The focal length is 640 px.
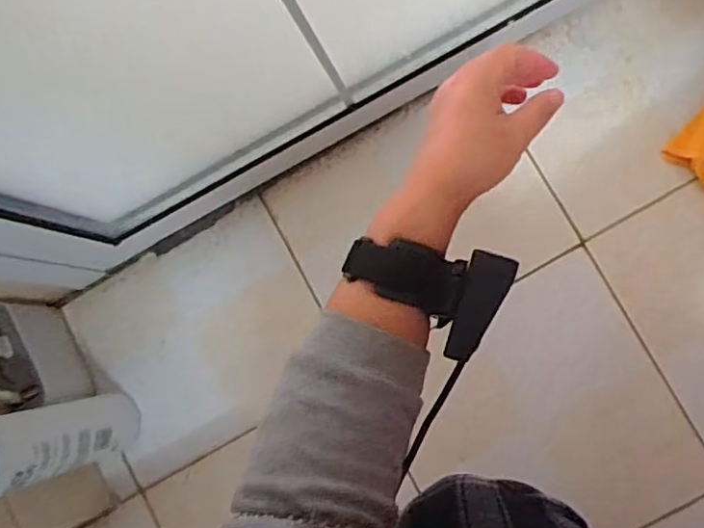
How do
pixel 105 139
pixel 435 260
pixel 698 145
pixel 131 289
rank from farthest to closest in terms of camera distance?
1. pixel 131 289
2. pixel 105 139
3. pixel 698 145
4. pixel 435 260

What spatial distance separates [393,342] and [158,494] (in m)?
0.567

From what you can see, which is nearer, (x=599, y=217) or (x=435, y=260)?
(x=435, y=260)

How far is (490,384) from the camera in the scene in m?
0.667

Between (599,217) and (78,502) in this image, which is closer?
(599,217)

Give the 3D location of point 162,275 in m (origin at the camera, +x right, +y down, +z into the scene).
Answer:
(-0.230, 0.014, 0.805)

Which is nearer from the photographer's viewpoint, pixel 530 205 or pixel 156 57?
pixel 530 205

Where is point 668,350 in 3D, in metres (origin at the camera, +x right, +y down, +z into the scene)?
(0.346, 0.094, 0.668)

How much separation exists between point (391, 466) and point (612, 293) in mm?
415

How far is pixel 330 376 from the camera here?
0.358 metres

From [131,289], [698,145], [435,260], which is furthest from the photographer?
[131,289]

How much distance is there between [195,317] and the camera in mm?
786

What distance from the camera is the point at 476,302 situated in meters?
0.385

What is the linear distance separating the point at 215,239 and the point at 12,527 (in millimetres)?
377

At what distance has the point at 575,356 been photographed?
67.9cm

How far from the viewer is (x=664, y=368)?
0.668m

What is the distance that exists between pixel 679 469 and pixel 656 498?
40mm

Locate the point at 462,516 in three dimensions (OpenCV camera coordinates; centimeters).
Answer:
(7.0, 16.0, 39.5)

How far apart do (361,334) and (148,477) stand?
0.583m

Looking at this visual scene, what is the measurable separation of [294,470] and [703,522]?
53.2 cm

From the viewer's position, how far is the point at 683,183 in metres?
0.671

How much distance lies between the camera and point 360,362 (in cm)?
35.9

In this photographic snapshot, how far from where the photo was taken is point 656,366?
2.199 feet
